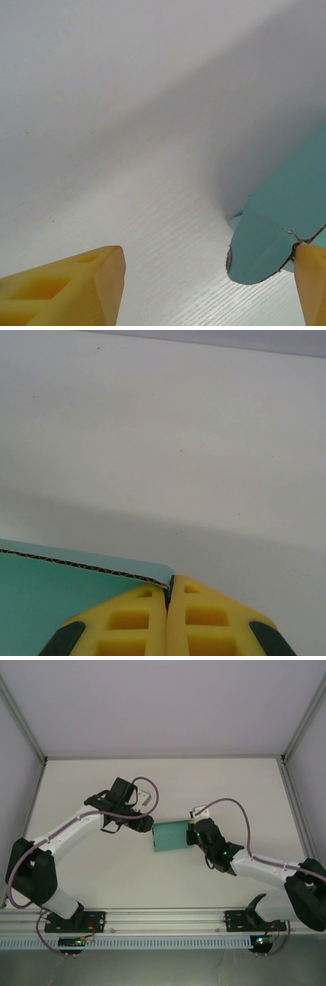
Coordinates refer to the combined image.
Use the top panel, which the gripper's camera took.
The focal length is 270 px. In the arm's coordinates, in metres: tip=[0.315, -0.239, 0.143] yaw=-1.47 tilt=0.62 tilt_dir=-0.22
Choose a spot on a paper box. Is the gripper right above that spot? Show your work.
Paper box: pixel (257, 252)
Spot straight below the gripper: (169, 221)
Offset right in the picture: about 0.028 m
Offset up in the picture: about -0.003 m
Picture right, in the arm's axes = (cos(yaw), sin(yaw)) = (cos(-1.47), sin(-1.47)) = (0.101, -0.995)
Picture up, in the arm's axes = (-sin(yaw), cos(yaw)) = (0.995, 0.101)
Move = offset right * picture right + offset up * picture up = 0.028 * (0.101, -0.995) + (-0.003) * (0.995, 0.101) = (0.000, -0.028) m
Target = tip + move = (0.315, -0.239) + (0.000, -0.028) = (0.315, -0.267) m
Length of the move = sqrt(0.000^2 + (-0.028)^2) = 0.028 m
Lined up (within 0.02 m)? 0.028 >= 0.02, so no
